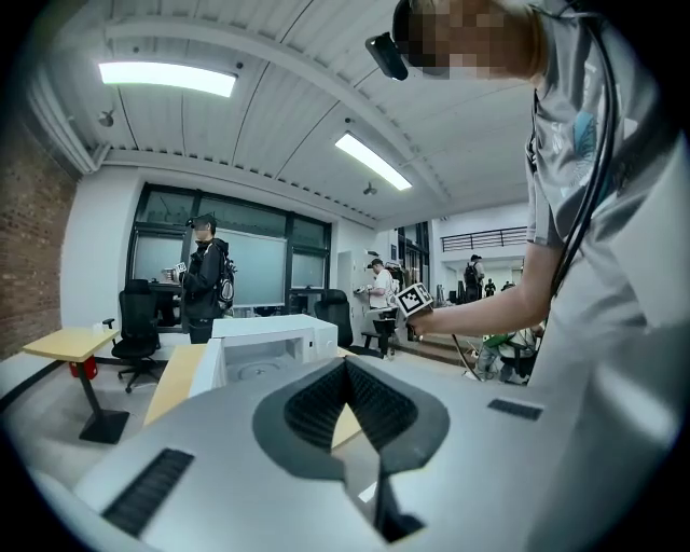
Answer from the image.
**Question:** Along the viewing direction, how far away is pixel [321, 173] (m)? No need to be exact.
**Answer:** 2.36 m

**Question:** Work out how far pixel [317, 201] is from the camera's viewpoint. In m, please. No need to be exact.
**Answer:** 3.07 m

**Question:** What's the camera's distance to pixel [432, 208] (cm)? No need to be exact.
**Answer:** 319 cm

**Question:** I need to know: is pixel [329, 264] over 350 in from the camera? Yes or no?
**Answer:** No

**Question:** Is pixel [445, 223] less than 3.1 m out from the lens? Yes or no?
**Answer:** No

